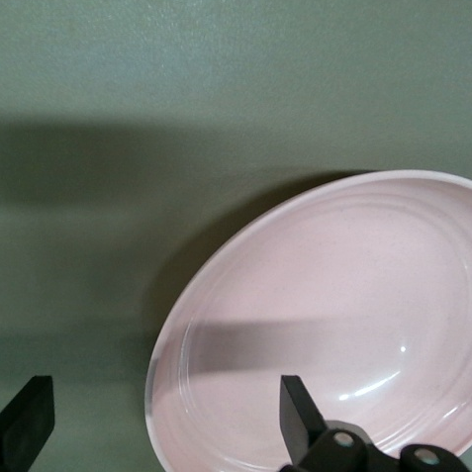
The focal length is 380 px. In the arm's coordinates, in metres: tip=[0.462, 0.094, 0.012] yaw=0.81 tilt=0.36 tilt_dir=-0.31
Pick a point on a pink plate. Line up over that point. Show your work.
Pink plate: pixel (347, 315)
Going straight down, the gripper lands at: (167, 379)
Offset right in the image ≈ 0.092 m
Offset up in the image ≈ 0.011 m
Image right, in the arm's axes = (cos(yaw), sin(yaw)) = (cos(0.81), sin(0.81)) = (0.689, 0.724)
Image up, in the arm's axes = (-sin(yaw), cos(yaw)) = (-0.724, 0.689)
Move = offset right · image right + offset up · image up = 0.092 · (0.689, 0.724) + 0.011 · (-0.724, 0.689) = (0.055, 0.074) m
Target = tip + move = (0.462, 0.094) + (0.055, 0.074) = (0.517, 0.168) m
Distance to move = √(0.055² + 0.074²) = 0.092 m
Lined up already (within 0.02 m)? 0.092 ≥ 0.02, so no
